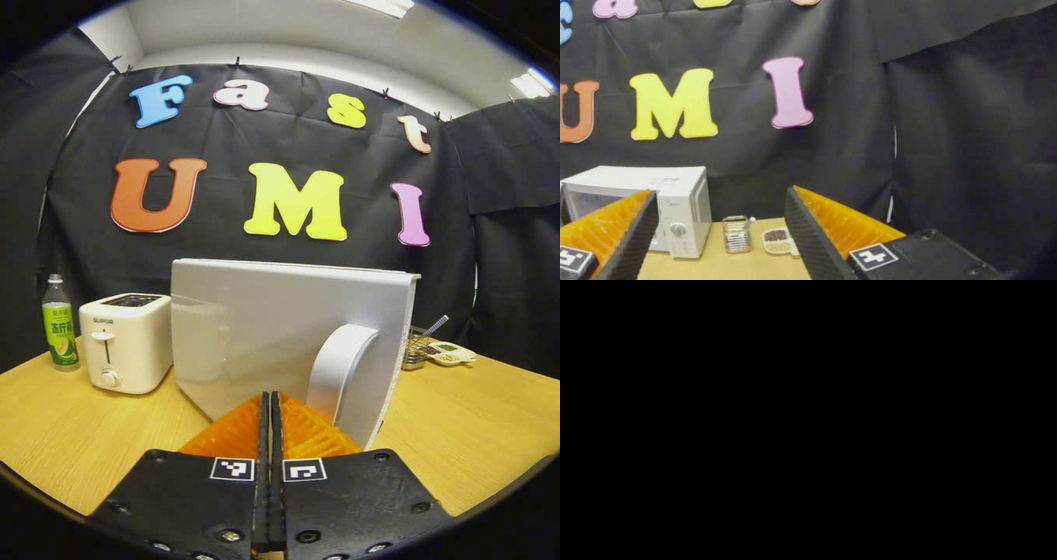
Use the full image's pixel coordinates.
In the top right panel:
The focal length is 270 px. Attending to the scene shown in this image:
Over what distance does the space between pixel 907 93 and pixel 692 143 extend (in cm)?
88.3

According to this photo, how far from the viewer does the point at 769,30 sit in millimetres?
980

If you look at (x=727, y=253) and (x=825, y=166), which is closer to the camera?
(x=727, y=253)

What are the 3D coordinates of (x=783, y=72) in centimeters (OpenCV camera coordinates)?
(-9.2, -30.1, 101.3)

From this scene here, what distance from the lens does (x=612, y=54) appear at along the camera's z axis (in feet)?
2.630

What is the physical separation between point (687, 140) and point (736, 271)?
615 millimetres

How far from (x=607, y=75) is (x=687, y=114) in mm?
405

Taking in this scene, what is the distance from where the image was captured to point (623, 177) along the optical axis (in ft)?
2.181

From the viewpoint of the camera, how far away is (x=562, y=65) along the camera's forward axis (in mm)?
699

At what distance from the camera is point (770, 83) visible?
1009 mm

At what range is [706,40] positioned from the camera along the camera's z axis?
92.8cm

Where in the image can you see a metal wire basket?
(737, 233)

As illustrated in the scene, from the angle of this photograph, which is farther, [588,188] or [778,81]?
[778,81]

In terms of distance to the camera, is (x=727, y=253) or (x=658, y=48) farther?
(x=658, y=48)

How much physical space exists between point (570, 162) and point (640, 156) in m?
0.349

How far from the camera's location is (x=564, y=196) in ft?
1.633

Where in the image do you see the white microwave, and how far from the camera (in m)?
[675, 208], 0.576 m

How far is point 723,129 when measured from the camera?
98.5cm

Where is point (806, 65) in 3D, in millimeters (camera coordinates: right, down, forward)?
(-1, -335, 1025)
